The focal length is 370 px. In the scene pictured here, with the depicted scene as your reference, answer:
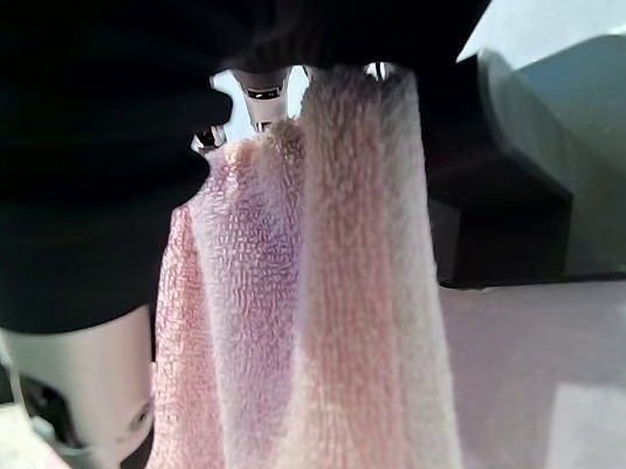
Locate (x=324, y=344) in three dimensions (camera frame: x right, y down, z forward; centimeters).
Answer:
(0.3, 2.7, 8.8)

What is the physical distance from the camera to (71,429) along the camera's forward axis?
2.87 inches

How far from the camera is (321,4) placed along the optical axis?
0.217ft

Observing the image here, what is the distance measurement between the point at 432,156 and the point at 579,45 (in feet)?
0.34

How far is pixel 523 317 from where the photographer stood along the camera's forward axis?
180 millimetres

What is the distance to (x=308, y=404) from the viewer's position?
88 millimetres

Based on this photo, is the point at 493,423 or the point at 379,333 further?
the point at 493,423

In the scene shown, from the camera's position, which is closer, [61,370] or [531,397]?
[61,370]

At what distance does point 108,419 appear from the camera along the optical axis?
0.07 meters

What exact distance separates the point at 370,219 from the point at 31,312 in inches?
2.76

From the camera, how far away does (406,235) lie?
0.09 metres

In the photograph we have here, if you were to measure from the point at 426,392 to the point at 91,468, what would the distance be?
7.6cm

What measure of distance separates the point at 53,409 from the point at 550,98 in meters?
0.22

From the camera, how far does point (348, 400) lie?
85mm

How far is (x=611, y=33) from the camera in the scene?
0.17 m

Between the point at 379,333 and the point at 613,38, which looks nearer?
the point at 379,333

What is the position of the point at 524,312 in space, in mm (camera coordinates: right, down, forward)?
(102, 38, 180)

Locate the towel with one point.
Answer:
(317, 350)

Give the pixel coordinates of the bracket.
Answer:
[551, 186]
